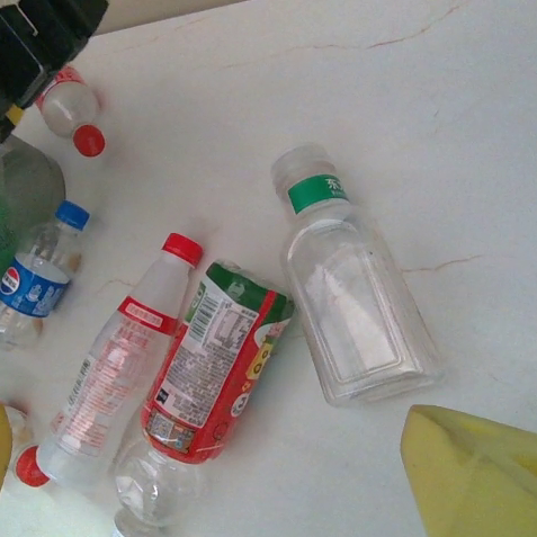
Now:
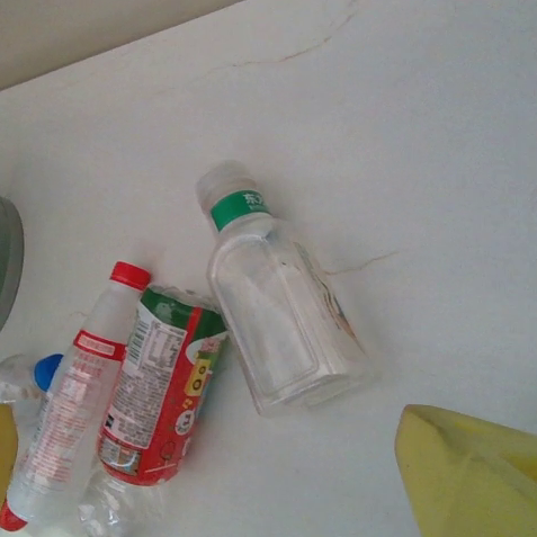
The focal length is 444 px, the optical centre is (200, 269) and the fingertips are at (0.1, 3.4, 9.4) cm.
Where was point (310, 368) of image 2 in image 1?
[391, 362]
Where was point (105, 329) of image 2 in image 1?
[155, 300]
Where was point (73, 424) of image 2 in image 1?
[114, 392]
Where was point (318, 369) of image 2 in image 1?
[400, 365]
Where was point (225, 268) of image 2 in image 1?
[303, 252]
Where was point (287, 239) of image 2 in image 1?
[372, 229]
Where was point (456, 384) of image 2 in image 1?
[532, 394]
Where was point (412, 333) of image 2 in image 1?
[488, 339]
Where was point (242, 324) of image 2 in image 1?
[318, 311]
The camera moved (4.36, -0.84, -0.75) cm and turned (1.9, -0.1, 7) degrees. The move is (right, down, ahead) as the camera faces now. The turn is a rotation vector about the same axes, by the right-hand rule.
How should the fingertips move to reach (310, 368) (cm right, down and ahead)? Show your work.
In image 1: (391, 362)
Lens distortion: small
Corrected for the turn = (391, 362) rotated by (-1.9, 0.1, -7) degrees = (404, 353)
Disparity in x = 404 - 310 = 94 px
Pixels from centre = 404 - 200 = 204 px
Depth = (focal length * move right - pixels from centre * move ahead) / disparity = (444 * 4.36 - 204 * (-0.75)) / 94 = (1935.84 - (-153)) / 94 = 2088.84 / 94 = 22.2 cm
Right of the camera = (x - centre x) * depth / focal length = (310 - 200) * 22.2 / 444 = 5.5 cm
Down from the camera = (y - centre y) * depth / focal length = (368 - 269) * 22.2 / 444 = 4.9 cm
From the fingertips = (right, down, depth) - fingertips = (5.5, 4.9, 22.2) - (0.1, 3.4, 9.4) = (5.4, 1.5, 12.8) cm
Between the fingers? no
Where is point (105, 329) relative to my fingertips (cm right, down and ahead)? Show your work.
In image 1: (155, 300)
Lens distortion: small
Corrected for the turn = (155, 300) rotated by (-1.9, 0.1, -7) degrees = (161, 320)
Disparity in x = 161 - 105 = 56 px
Pixels from centre = 161 - 200 = -39 px
Depth = (focal length * move right - pixels from centre * move ahead) / disparity = (444 * 4.36 - (-39) * (-0.75)) / 56 = (1935.84 - 29.25) / 56 = 1906.59 / 56 = 34.0 cm
Right of the camera = (x - centre x) * depth / focal length = (105 - 200) * 34.0 / 444 = -7.3 cm
Down from the camera = (y - centre y) * depth / focal length = (329 - 269) * 34.0 / 444 = 4.6 cm
From the fingertips = (right, down, depth) - fingertips = (-7.3, 4.6, 34.0) - (0.1, 3.4, 9.4) = (-7.4, 1.2, 24.6) cm
Between the fingers? no
